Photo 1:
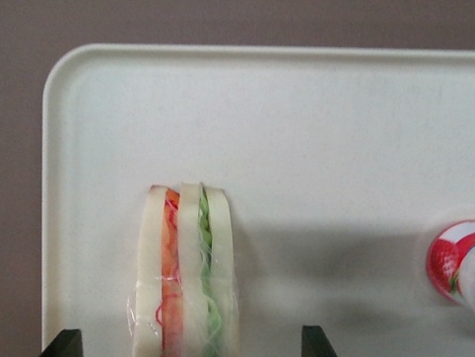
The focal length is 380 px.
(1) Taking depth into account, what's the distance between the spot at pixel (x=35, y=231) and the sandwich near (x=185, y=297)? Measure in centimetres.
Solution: 12.7 centimetres.
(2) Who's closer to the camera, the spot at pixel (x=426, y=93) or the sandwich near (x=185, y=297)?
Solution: The sandwich near (x=185, y=297).
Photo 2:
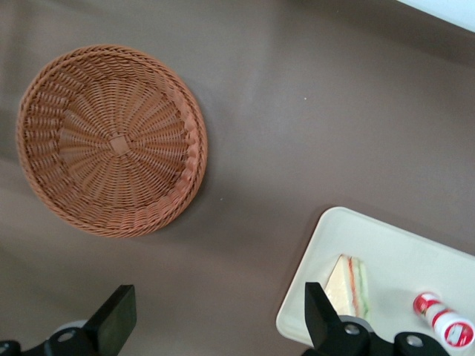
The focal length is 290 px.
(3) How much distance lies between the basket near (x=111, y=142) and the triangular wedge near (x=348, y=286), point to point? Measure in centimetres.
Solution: 49.1 centimetres.
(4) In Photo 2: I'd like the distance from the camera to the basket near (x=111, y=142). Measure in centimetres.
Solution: 48.2 centimetres.
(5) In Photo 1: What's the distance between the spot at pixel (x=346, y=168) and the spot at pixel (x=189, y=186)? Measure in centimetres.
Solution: 9.2 centimetres.
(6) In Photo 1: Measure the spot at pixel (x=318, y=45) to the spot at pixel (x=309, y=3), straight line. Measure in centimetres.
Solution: 2.5 centimetres.
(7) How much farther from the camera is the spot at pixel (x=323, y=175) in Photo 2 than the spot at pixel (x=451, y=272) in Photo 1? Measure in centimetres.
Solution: 31.0 centimetres.
